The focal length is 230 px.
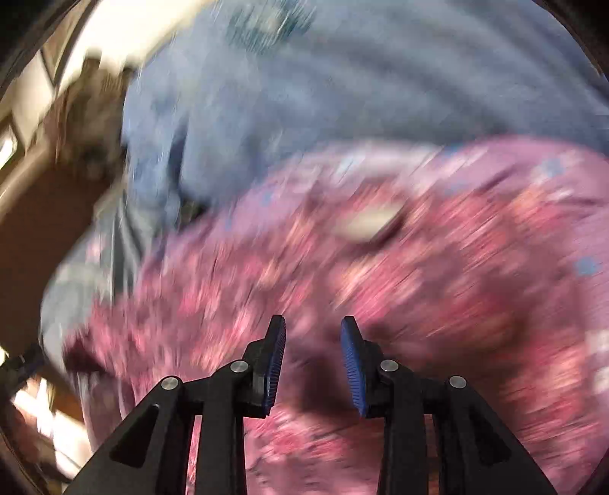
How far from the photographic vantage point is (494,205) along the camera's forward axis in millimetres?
149

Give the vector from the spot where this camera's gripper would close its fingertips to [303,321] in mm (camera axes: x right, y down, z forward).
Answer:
(-5, 7, 36)

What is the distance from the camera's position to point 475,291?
0.126m

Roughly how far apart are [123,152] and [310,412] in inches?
33.20

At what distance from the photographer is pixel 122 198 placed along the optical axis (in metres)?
0.442

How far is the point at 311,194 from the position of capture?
25.9cm

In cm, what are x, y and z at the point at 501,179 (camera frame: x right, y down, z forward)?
(18.4, -7.7, 15.8)

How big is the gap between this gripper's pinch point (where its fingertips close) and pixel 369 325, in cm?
4.2

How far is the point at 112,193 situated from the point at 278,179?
57.2cm

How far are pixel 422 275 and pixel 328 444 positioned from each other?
0.127 meters

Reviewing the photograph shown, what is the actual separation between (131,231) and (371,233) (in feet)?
1.593

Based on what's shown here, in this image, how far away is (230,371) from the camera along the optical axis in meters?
0.075

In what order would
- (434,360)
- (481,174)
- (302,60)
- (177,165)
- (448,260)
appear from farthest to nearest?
(177,165)
(302,60)
(481,174)
(448,260)
(434,360)

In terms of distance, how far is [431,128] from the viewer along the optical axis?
232 millimetres

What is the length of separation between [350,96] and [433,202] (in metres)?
0.183

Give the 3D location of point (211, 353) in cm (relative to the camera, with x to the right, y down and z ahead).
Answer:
(-8.1, 7.8, 17.4)

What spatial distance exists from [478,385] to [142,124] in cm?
70.1

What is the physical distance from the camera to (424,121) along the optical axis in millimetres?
231

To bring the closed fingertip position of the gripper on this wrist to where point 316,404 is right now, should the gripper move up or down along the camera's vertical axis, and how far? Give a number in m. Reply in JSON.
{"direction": "down", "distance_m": 0.050}

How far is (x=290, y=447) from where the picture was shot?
0.360 feet

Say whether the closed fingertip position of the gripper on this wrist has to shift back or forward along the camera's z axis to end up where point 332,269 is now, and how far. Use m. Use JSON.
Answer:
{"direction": "forward", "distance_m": 0.056}

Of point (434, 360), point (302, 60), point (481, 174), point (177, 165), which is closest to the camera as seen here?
point (434, 360)

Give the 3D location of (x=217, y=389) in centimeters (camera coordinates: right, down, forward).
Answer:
(-3.1, 4.3, 6.6)

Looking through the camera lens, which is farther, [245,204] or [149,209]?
[149,209]

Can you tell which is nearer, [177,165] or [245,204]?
[245,204]

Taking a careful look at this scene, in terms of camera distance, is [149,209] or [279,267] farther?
[149,209]

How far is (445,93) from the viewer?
0.645ft
